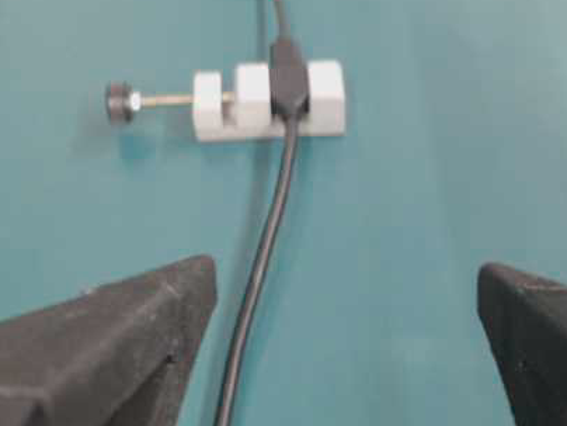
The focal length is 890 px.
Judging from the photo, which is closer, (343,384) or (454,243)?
(343,384)

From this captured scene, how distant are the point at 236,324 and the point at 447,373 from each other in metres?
0.08

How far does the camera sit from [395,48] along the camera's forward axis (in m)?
0.44

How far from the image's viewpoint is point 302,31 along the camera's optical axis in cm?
44.8

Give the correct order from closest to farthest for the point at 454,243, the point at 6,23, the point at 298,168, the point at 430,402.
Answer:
1. the point at 430,402
2. the point at 454,243
3. the point at 298,168
4. the point at 6,23

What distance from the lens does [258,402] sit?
0.31 metres

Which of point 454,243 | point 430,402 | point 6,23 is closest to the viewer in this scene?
point 430,402

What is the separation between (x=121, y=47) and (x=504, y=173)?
19.7cm

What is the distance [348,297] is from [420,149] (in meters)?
0.09

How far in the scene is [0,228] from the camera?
14.33 inches

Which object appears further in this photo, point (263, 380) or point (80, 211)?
point (80, 211)

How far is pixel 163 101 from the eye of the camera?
1.269 feet

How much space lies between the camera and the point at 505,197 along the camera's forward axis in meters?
0.37

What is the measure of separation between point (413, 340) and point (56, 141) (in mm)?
183

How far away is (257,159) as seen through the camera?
0.39m

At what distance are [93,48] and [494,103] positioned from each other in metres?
0.20

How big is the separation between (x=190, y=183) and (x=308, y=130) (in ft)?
0.18

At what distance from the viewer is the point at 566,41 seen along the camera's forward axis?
1.432ft

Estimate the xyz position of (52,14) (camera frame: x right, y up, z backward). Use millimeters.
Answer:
(-118, 102, -464)

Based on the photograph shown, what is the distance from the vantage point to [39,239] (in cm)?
35.9

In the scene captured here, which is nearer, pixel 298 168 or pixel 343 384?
pixel 343 384

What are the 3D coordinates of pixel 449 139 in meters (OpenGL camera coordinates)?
(0.073, 0.032, -0.391)

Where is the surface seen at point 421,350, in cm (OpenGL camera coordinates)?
(4.9, -4.9, -31.7)
